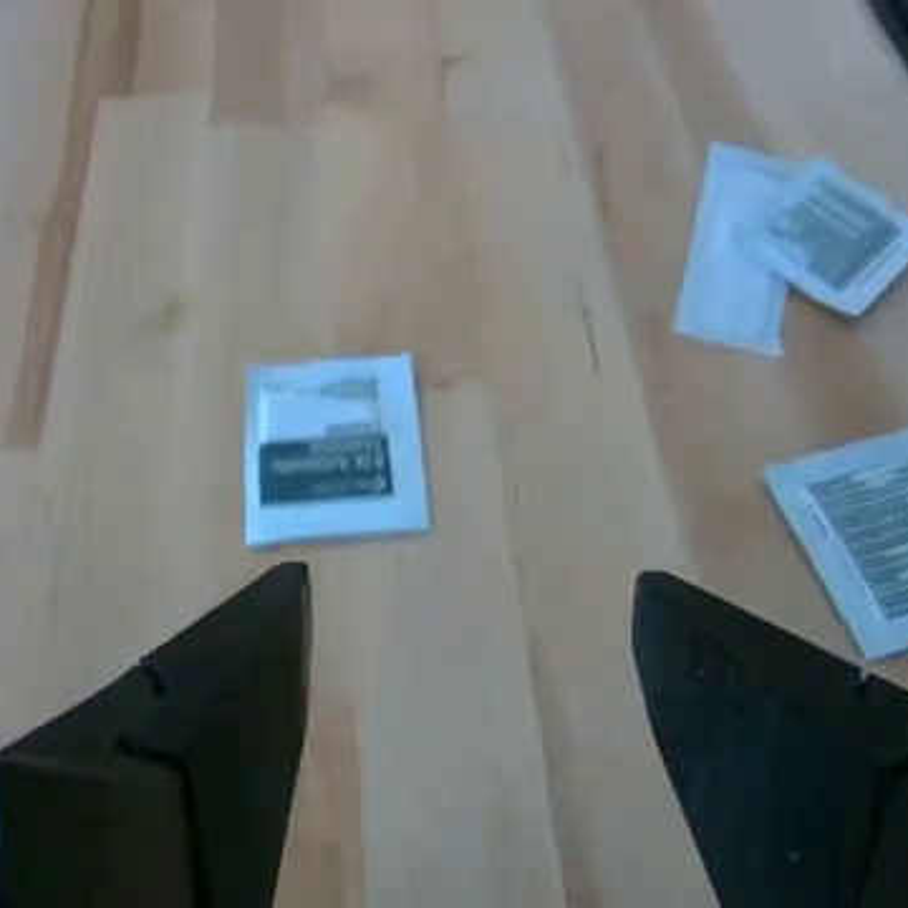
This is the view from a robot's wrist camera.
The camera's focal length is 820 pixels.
<question>In the camera's image, would moving the square white packet at [339, 450] straight to the right head it toward the flat white packet at [904, 535]?</question>
<answer>Yes</answer>
<question>Sweeping left in the camera image, does the gripper travel toward or away from the flat white packet at [904, 535]?</question>
<answer>Away from</answer>
